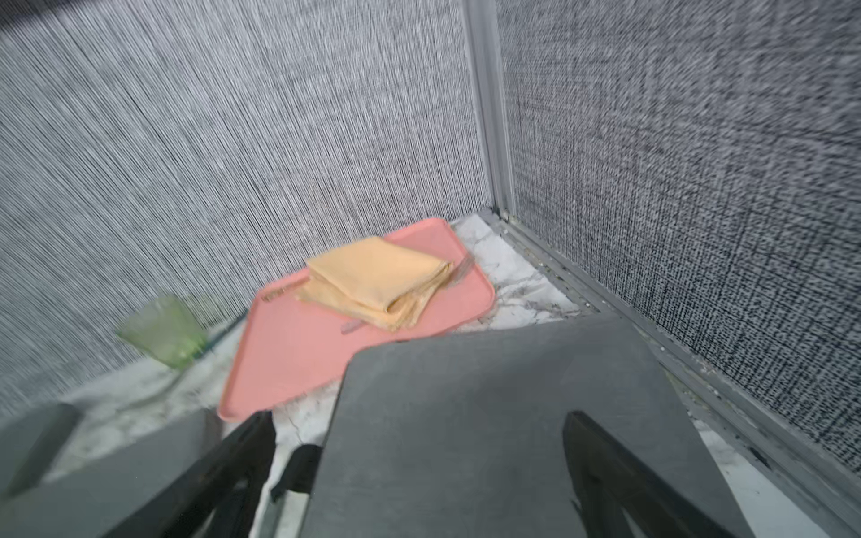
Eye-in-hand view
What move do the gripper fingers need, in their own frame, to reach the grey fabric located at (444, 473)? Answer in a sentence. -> Getting the fingertips onto the grey fabric located at (444, 473) requires moving 1.5 centimetres to the right, 14.9 centimetres down and 7.9 centimetres forward.
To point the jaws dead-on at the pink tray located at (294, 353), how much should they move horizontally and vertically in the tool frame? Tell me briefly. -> It's 19.1 centimetres to the left and 21.5 centimetres down.
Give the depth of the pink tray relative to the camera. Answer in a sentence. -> From the lens, the pink tray is about 43.9 centimetres away.
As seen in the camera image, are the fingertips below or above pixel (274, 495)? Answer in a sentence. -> The fingertips appear above pixel (274, 495) in the camera image.
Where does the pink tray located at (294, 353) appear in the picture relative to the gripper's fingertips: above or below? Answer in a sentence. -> In the picture, the pink tray located at (294, 353) is above the gripper's fingertips.
